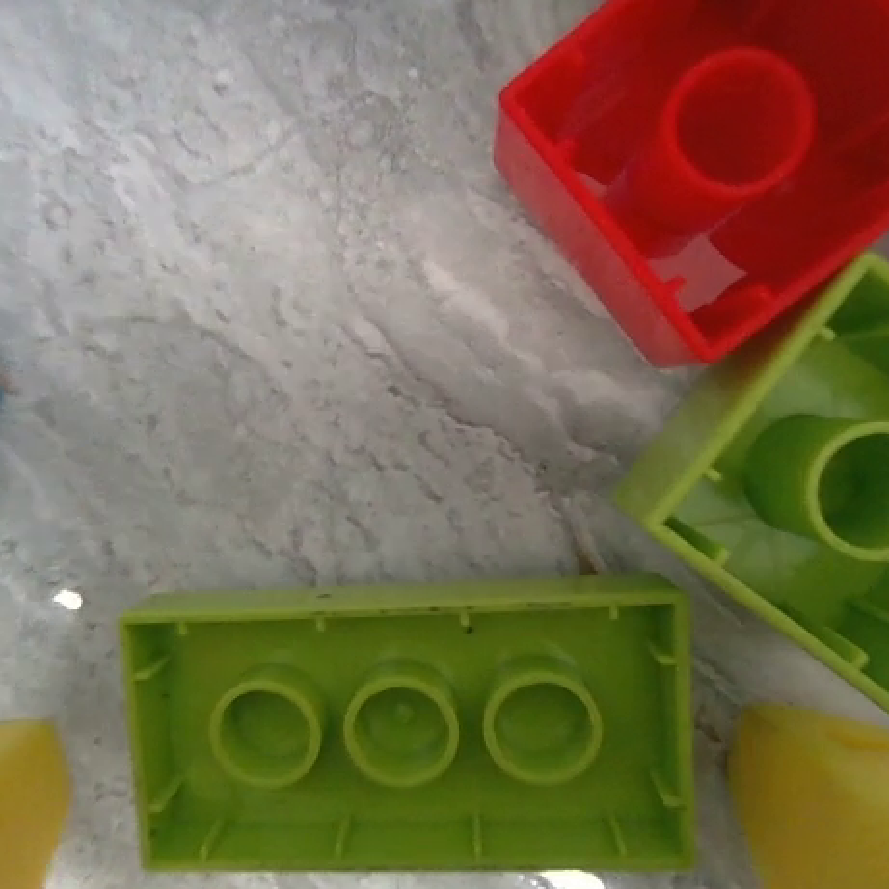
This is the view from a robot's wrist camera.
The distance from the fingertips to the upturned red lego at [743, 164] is 75 mm.
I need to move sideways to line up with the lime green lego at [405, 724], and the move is 1 mm right.
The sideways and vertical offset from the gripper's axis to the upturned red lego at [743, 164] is 33 mm right and 67 mm up.
